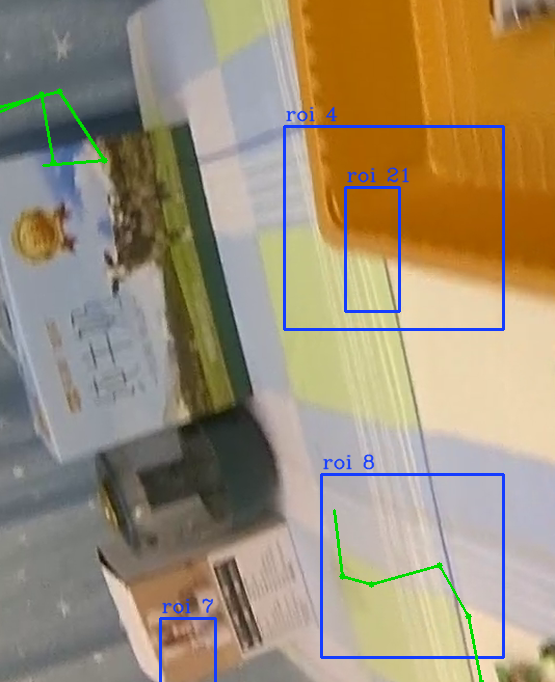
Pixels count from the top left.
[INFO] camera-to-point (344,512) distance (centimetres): 68.5
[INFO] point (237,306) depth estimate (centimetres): 74.4
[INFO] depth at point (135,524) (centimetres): 73.9
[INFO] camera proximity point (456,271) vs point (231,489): point (456,271)
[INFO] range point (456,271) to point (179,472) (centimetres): 46.7
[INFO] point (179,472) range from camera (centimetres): 75.5
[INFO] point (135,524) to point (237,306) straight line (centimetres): 23.5
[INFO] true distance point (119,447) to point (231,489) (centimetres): 11.6
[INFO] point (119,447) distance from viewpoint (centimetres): 74.9
